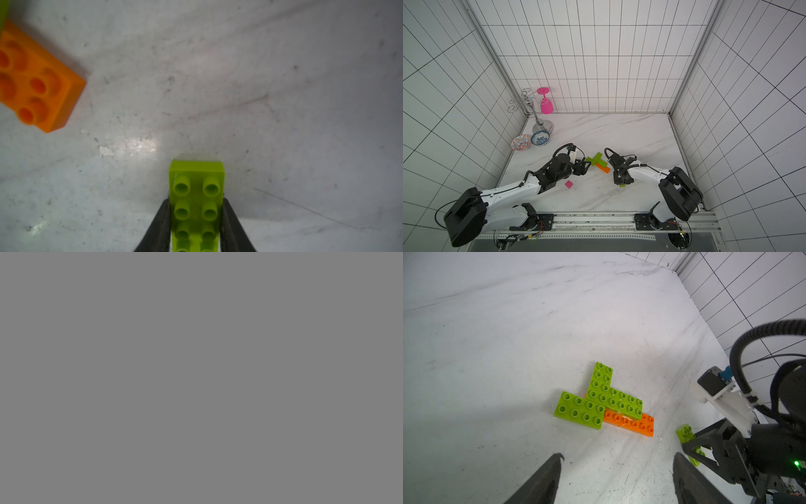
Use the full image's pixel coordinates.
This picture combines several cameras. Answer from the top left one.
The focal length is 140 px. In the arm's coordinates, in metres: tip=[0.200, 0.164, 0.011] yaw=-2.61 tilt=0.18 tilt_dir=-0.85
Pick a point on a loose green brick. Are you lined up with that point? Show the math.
Loose green brick: pixel (196, 172)
Going straight down, the gripper lands at: (198, 206)
Gap right in the picture ≈ -0.001 m
Gap up in the picture ≈ 0.032 m
Picture right, in the arm's axes = (cos(yaw), sin(yaw)) = (cos(-2.61), sin(-2.61)) = (-0.862, -0.507)
Picture up, in the arm's axes = (-sin(yaw), cos(yaw)) = (0.507, -0.862)
Move = gap right × picture right + gap up × picture up = -0.001 × (-0.862, -0.507) + 0.032 × (0.507, -0.862) = (0.017, -0.027) m
Target = tip + move = (0.200, 0.164) + (0.017, -0.027) = (0.217, 0.137) m
Distance to move = √(0.017² + (-0.027)²) = 0.032 m
Lined up (within 0.02 m)? 0.032 ≥ 0.02, so no
